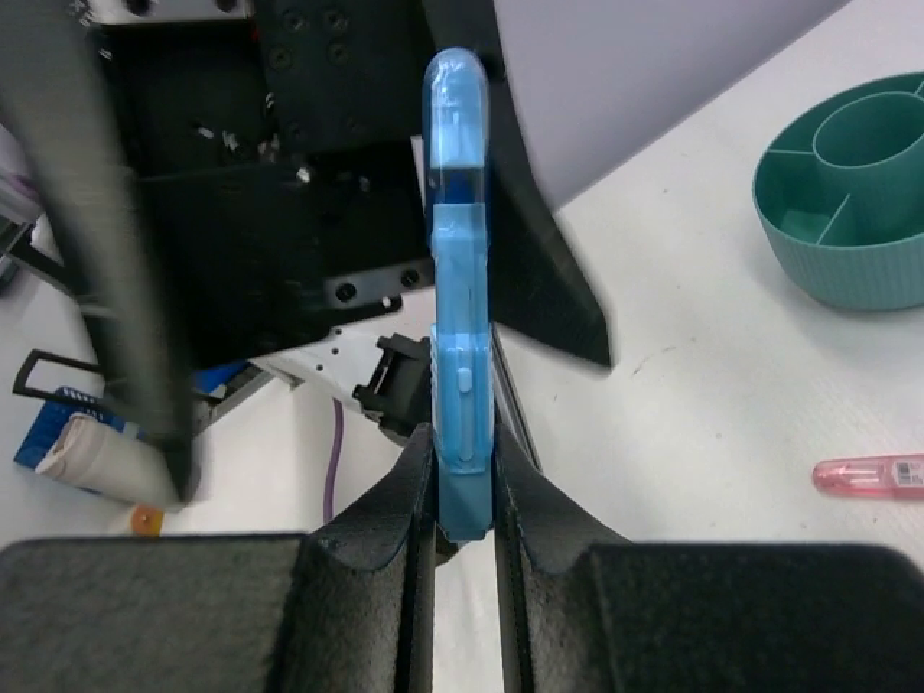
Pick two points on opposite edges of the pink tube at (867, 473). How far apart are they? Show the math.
Physical size ≈ 2.5 cm
Opposite edges: (867, 456), (867, 497)
Apparent size = 497 - 456 = 41 px
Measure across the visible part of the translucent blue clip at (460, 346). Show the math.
Physical size ≈ 9.9 cm
Opposite edges: (454, 48), (464, 543)
Apparent size = √((464 - 454)² + (543 - 48)²) = 495 px
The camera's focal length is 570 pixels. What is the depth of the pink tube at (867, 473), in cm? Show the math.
Distance = focal length · physical size / apparent size = 570 · 2.5 / 41 = 34.8 cm
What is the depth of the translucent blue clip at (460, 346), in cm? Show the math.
Distance = focal length · physical size / apparent size = 570 · 9.9 / 495 = 11.4 cm
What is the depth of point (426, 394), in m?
0.465
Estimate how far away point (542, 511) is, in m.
0.088
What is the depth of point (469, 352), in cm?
11.0
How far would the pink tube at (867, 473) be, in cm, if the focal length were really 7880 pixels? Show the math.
Distance = focal length · physical size / apparent size = 7880 · 2.5 / 41 = 480.5 cm
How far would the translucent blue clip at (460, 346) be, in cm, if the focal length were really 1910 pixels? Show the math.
Distance = focal length · physical size / apparent size = 1910 · 9.9 / 495 = 38.2 cm
